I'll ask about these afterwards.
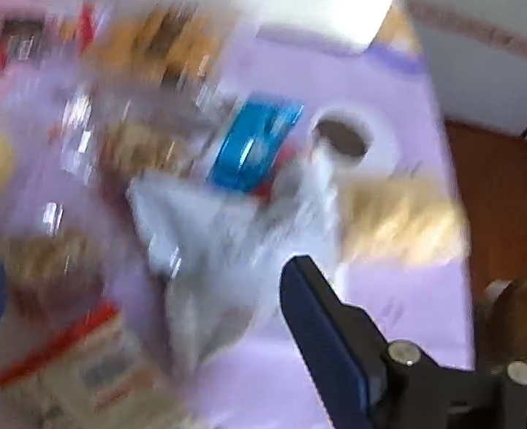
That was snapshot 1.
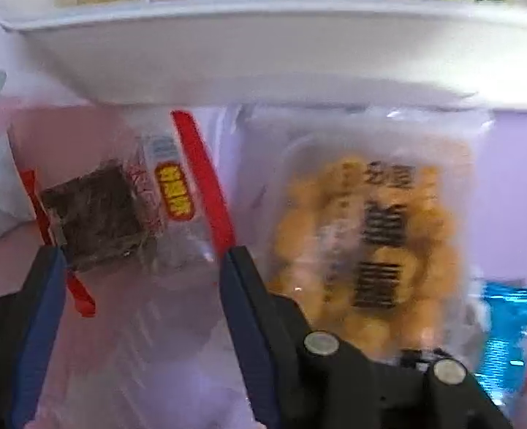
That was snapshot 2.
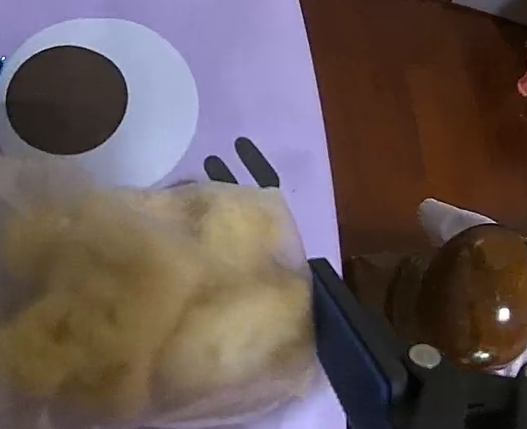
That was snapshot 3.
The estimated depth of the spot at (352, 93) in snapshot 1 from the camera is 32.7 centimetres.
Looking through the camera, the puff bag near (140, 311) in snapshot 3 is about 9.2 centimetres away.
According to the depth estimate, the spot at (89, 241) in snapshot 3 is 9.5 centimetres from the camera.
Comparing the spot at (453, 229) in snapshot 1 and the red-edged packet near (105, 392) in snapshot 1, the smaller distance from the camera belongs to the red-edged packet near (105, 392) in snapshot 1.
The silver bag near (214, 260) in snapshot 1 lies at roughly 18.5 centimetres from the camera.
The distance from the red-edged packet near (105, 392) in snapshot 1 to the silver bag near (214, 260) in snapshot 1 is 7.8 centimetres.
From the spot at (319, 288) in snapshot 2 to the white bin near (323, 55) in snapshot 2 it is 8.4 centimetres.
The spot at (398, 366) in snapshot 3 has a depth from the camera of 8.3 centimetres.
